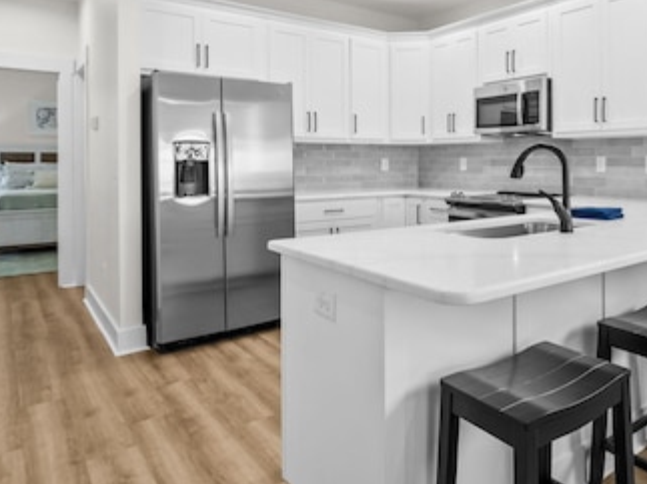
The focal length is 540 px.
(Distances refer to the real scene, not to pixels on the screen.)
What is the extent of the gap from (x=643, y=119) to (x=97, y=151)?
3951mm

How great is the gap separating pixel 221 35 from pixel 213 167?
3.85 ft

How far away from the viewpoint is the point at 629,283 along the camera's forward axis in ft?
6.49

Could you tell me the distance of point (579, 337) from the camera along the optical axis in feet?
6.03

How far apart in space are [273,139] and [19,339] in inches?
84.3

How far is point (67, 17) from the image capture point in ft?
18.2

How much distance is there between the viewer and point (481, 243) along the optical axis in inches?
71.1

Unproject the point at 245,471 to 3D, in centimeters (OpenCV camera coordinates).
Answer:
(-27, 86, 232)

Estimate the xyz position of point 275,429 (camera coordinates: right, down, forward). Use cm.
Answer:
(-18, 81, 262)

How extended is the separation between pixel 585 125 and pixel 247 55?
263 cm

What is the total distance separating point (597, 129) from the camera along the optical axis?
131 inches

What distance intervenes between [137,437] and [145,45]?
102 inches

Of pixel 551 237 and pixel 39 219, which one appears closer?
pixel 551 237

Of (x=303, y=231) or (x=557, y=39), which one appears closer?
(x=557, y=39)

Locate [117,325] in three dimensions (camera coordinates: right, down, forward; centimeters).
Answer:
(-124, 49, 388)

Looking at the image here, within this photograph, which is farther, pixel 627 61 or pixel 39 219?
pixel 39 219

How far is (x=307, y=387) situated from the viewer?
70.8 inches

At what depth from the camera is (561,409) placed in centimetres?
123

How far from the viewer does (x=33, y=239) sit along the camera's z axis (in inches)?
307

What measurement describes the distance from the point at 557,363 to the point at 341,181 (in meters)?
3.93

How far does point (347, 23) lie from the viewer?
17.1 ft

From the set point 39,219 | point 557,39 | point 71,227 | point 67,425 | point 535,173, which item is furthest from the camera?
point 39,219

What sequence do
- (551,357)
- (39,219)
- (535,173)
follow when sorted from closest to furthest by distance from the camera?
1. (551,357)
2. (535,173)
3. (39,219)
